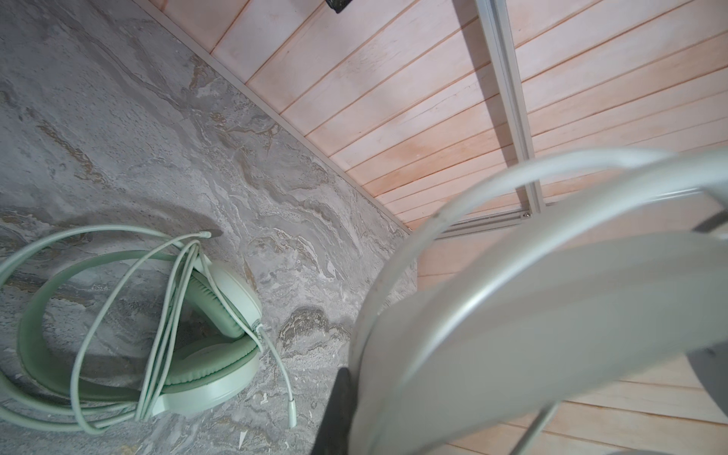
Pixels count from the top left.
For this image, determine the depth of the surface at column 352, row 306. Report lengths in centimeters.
About 57.9 centimeters.

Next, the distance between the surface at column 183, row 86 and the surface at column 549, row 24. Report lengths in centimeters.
About 53.7 centimeters.

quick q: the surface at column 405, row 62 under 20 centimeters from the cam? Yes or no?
No.

